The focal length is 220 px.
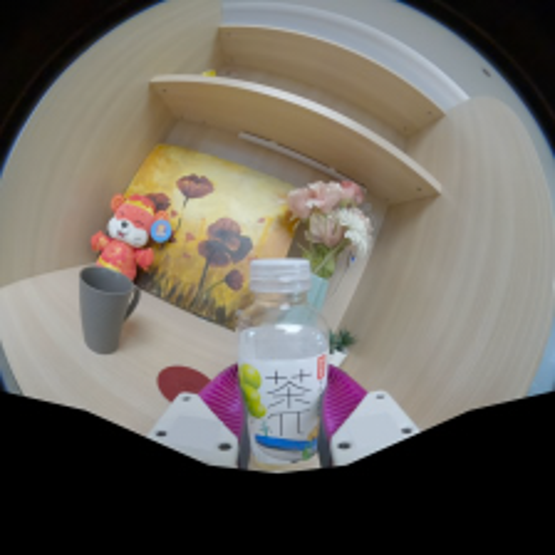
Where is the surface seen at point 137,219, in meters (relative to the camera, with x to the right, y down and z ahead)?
(-0.311, -0.127, 0.393)

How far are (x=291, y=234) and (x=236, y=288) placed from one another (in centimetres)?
18.8

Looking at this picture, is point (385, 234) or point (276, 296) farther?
point (385, 234)

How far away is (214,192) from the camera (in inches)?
19.99

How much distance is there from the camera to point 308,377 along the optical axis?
10.5cm

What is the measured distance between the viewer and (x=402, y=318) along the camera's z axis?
0.382m

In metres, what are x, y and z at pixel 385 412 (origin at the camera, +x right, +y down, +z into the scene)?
(0.050, 0.063, 0.076)

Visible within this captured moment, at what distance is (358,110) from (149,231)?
756 millimetres

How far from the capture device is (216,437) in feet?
0.217

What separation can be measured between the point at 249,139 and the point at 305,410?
2.055 feet

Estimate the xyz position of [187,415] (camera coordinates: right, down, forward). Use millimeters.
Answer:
(-42, 64, 78)

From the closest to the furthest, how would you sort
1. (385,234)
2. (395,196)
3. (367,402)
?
(367,402), (395,196), (385,234)

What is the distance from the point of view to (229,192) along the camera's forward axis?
51.4 cm

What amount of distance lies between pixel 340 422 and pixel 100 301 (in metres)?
0.261

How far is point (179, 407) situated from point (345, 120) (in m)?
0.473

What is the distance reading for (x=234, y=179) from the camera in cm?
51.8

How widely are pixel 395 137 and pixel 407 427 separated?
837 mm

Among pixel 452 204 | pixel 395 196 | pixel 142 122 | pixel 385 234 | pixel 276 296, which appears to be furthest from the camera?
pixel 385 234

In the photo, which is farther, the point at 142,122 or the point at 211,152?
the point at 211,152

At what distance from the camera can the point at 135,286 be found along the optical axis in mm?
286

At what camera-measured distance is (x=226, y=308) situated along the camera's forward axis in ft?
1.642

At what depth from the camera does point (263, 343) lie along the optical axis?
10.7 centimetres

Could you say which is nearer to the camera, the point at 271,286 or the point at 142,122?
the point at 271,286
